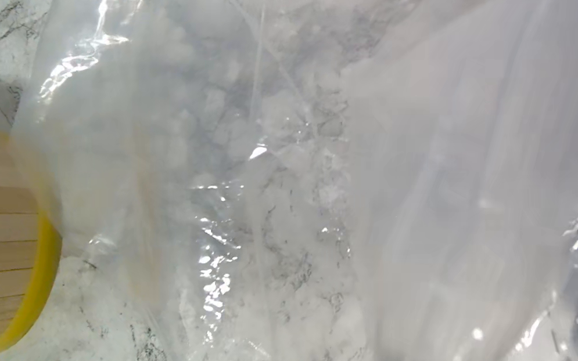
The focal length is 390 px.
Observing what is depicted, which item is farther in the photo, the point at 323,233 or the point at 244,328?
the point at 244,328

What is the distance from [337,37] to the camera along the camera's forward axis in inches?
8.44

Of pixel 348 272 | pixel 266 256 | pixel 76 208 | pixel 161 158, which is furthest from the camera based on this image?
pixel 76 208

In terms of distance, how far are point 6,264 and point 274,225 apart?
0.624ft

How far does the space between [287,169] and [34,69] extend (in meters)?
0.256

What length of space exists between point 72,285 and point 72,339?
3.4cm

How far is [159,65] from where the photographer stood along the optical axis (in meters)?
0.289

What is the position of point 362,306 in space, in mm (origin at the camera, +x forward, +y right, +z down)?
(198, 39, 59)

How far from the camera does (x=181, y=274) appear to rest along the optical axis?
0.273 m

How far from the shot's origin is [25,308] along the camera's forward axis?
13.01 inches

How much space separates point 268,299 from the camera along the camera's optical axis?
236mm

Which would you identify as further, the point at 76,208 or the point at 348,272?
the point at 76,208

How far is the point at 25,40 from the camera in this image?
1.257ft

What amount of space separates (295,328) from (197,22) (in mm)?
191

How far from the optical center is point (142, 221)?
29.2 cm

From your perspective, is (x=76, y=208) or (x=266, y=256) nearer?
(x=266, y=256)

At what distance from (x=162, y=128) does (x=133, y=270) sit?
3.59 inches

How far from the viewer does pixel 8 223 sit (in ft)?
1.022

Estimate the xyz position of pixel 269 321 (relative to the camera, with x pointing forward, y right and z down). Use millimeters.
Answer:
(235, -8, 74)

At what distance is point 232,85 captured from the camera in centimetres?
25.2

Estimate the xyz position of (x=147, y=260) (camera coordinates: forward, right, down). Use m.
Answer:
(0.289, -0.088, 0.048)

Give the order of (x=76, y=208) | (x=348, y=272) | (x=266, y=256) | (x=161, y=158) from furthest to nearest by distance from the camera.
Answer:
(x=76, y=208) > (x=161, y=158) > (x=266, y=256) > (x=348, y=272)

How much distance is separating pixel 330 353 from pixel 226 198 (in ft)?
0.340
